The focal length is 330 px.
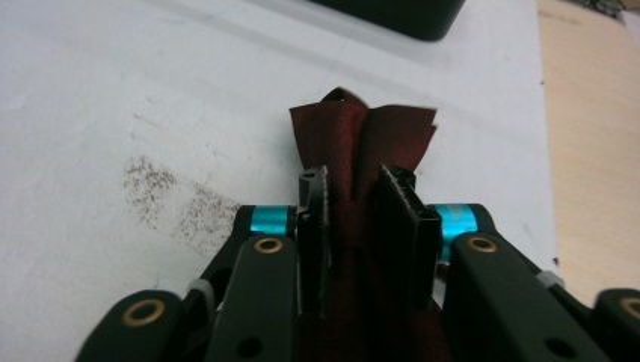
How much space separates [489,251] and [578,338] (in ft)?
0.07

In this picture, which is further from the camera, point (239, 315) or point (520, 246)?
point (520, 246)

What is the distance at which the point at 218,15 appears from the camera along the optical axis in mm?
189

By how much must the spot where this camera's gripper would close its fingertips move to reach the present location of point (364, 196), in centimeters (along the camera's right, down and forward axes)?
(0.6, -0.1, -0.5)

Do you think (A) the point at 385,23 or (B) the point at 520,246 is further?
(A) the point at 385,23

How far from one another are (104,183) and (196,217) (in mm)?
37

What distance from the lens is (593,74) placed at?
27.3cm

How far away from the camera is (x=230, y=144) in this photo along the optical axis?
14.0cm

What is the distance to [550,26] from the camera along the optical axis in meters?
0.30

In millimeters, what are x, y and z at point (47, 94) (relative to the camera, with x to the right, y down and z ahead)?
(-116, -37, 139)

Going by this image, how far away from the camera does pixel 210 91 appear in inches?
6.12

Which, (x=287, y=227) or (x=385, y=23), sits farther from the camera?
(x=385, y=23)

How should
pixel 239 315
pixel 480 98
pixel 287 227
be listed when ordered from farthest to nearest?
pixel 480 98, pixel 287 227, pixel 239 315

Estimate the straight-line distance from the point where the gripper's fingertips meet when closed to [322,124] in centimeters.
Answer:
3.1

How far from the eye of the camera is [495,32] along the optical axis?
238 millimetres

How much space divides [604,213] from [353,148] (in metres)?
0.16

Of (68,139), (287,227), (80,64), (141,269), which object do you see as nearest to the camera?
(287,227)

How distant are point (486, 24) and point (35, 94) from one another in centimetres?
27.7

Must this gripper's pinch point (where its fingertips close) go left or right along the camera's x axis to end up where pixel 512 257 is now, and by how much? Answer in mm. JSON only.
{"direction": "right", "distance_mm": 28}

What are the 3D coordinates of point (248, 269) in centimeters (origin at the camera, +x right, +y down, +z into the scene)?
(-1.3, 1.6, 6.0)

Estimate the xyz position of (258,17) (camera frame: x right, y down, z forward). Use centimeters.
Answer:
(-3.6, -9.7, 19.4)

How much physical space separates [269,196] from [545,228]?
0.12 metres

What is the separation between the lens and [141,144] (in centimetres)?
13.3

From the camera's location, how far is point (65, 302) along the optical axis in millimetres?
98

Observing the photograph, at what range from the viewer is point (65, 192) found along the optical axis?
0.383 ft

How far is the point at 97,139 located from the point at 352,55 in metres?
0.14

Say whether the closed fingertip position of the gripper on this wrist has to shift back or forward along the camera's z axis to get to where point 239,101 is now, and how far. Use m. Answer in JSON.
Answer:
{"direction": "forward", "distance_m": 0.042}
